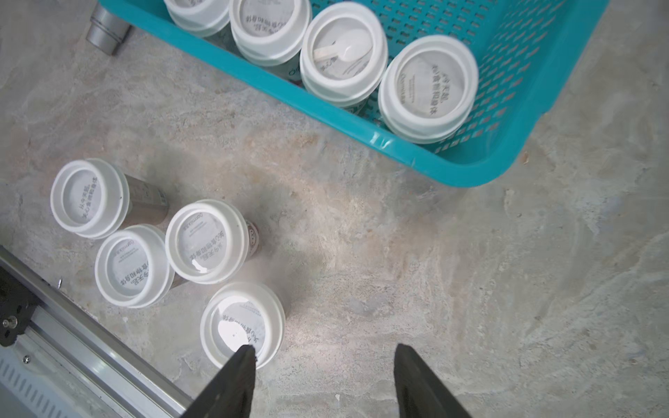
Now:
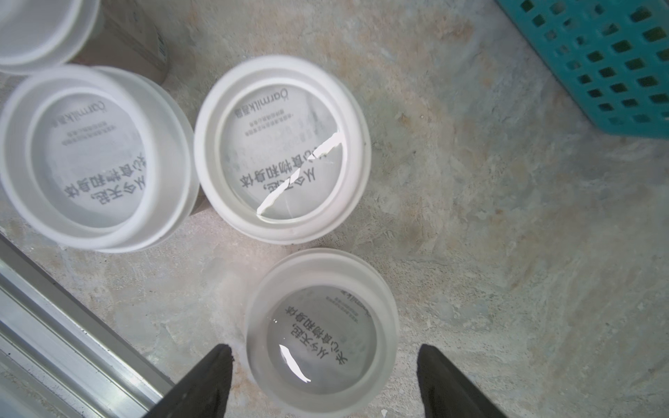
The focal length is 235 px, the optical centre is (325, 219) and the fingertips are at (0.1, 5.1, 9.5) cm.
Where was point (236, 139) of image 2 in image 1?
[185, 239]
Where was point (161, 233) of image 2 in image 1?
[160, 292]
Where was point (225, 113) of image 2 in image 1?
[178, 230]
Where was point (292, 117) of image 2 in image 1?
[207, 223]
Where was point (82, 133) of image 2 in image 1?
[125, 255]
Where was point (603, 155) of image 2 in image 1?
[423, 177]
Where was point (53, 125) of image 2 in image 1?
[114, 255]
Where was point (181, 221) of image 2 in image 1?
[169, 284]
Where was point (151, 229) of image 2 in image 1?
[154, 291]
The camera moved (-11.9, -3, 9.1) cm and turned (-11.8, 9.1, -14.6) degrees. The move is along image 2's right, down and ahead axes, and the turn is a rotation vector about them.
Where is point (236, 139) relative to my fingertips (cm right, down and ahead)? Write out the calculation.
Same point in image 1: (185, 239)
Lens distortion: small
With the camera's turn undone = (185, 239) rotated by (11.8, -9.1, 14.6) degrees = (131, 144)
Parallax in x = 131 - 236 = -105 px
Pixels from centre = 131 - 325 = -194 px
Depth = (focal length * move right - pixels from centre * move ahead) / parallax = (235 * (-11.9) - (-194) * 9.1) / (-105) = (-2796.5 - (-1765.4)) / (-105) = -1031.1 / (-105) = 9.8 cm
Right of the camera ~ -3.7 cm
Down from the camera ~ -3.1 cm
From the fingertips = (right, down, depth) - fingertips = (-3.7, -3.1, 9.8) - (0.1, 5.1, 9.5) = (-3.8, -8.2, 0.3) cm
Would closing now pinch that exact spot? no
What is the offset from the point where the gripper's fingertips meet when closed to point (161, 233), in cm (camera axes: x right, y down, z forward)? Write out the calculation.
Same point in image 1: (160, 292)
Lens distortion: small
With the camera's turn undone = (160, 292) rotated by (11.8, -9.1, 14.6) degrees = (93, 195)
Parallax in x = 93 - 161 = -68 px
Pixels from centre = 93 - 325 = -232 px
Depth = (focal length * move right - pixels from centre * move ahead) / parallax = (235 * (-11.9) - (-232) * 9.1) / (-68) = (-2796.5 - (-2111.2)) / (-68) = -685.3 / (-68) = 10.1 cm
Right of the camera = (x - centre x) * depth / focal length = (161 - 325) * 10.1 / 235 = -7.0 cm
Down from the camera = (y - centre y) * depth / focal length = (233 - 219) * 10.1 / 235 = 0.6 cm
From the fingertips = (right, down, depth) - fingertips = (-7.0, 0.6, 10.1) - (0.1, 5.1, 9.5) = (-7.1, -4.5, 0.6) cm
Would closing now pinch that exact spot? no
